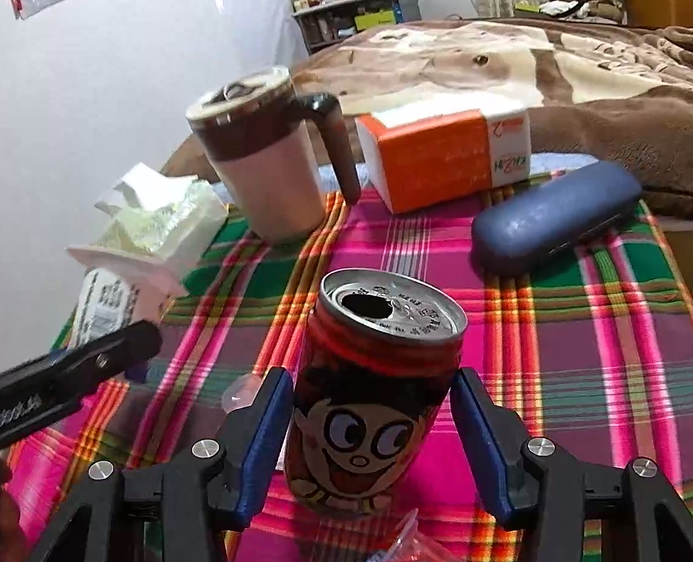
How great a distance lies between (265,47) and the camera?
1745mm

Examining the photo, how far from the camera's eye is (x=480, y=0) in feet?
5.73

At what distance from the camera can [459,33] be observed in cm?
110.3

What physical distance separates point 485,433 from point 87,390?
5.37 inches

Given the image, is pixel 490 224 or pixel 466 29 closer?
pixel 490 224

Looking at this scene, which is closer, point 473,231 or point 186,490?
point 186,490

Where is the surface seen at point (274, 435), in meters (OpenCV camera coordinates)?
(-0.020, 0.042, 0.094)

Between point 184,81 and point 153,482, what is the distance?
169.4 cm

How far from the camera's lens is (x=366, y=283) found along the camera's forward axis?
0.12 meters

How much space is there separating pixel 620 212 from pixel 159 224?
0.38 meters

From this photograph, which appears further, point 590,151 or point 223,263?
point 590,151

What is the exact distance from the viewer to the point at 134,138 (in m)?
1.18

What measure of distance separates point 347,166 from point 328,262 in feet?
0.24

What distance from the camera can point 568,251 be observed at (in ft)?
0.72

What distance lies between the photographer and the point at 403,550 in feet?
0.37

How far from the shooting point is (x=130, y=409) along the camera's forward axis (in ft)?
0.75

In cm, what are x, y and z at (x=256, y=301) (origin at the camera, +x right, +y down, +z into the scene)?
(-6.7, 1.5, 27.1)
